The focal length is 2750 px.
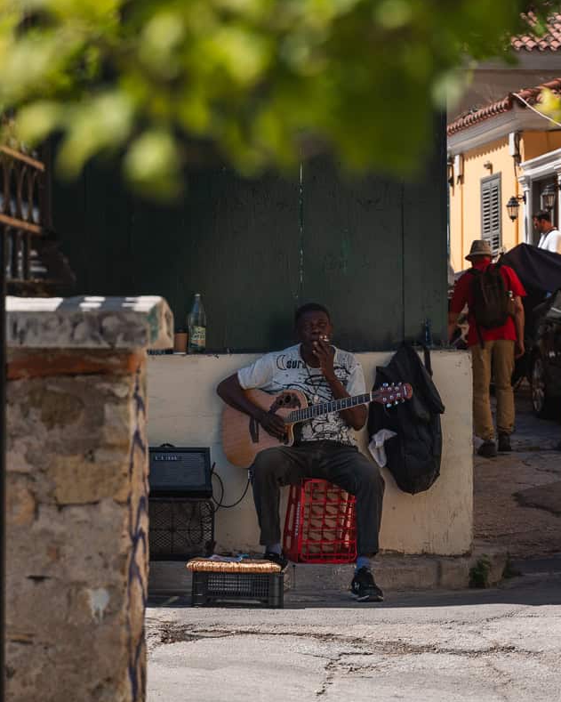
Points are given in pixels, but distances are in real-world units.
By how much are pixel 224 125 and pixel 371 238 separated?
13.6m

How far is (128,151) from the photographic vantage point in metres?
15.3

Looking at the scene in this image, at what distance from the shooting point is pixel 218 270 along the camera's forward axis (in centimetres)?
1661

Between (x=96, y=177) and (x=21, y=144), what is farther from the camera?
(x=96, y=177)

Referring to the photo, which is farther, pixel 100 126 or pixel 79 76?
pixel 79 76

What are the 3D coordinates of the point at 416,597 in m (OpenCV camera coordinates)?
(0.77, 1.39, 15.50)

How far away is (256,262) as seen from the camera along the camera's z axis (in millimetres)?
16626

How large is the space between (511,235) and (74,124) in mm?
46933

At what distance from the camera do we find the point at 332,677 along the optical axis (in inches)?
447

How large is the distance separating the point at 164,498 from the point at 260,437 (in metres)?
0.71

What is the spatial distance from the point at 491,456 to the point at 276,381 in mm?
7675

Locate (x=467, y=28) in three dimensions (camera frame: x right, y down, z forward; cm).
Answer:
(21, -35, 303)

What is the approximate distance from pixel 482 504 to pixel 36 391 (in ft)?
42.7

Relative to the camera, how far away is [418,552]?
16.5m

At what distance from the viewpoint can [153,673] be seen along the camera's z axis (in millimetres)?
11134

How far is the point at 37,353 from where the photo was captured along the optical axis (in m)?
7.30

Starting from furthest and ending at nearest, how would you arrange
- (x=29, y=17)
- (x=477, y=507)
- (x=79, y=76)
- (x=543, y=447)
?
1. (x=543, y=447)
2. (x=477, y=507)
3. (x=29, y=17)
4. (x=79, y=76)

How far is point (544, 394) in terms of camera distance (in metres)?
27.1

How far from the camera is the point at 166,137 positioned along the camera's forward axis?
9.43ft

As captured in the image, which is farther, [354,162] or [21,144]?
[21,144]

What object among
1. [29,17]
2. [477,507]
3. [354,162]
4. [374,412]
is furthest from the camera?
[477,507]

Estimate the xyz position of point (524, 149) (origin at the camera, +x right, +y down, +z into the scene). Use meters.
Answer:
(4.20, -3.45, 47.39)

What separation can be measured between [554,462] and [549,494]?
2.19 meters
